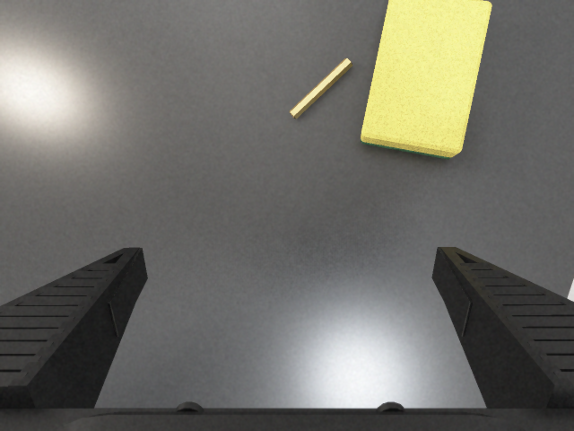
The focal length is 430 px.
- Say the depth of point [240, 333].
- 288 mm.
- How far does point [452, 240] lie from the point of view of this shot?
- 272 mm.
- Which is farther out, the sponge at [426, 75] or point [151, 109]?
- Point [151, 109].
- What is the depth value of point [416, 400]?
- 272 mm.
- please estimate depth for point [356, 40]
- 284 mm.
